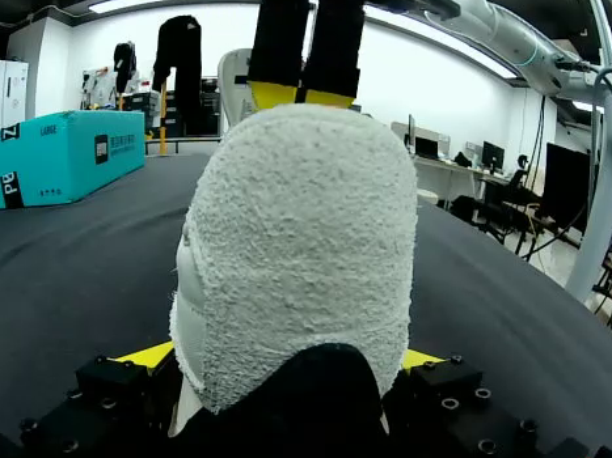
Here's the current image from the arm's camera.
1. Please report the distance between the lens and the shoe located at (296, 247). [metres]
approximately 0.06 m
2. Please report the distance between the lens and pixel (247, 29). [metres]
approximately 2.57 m
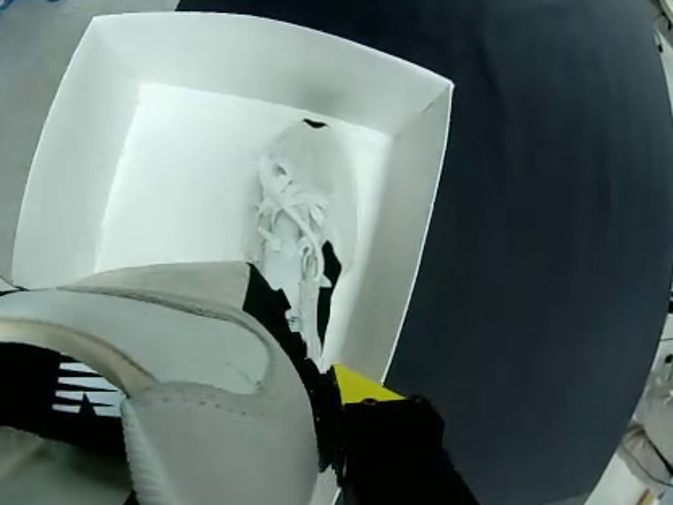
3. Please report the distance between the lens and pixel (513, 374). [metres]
approximately 0.39 m
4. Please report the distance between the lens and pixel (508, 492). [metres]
approximately 0.41 m
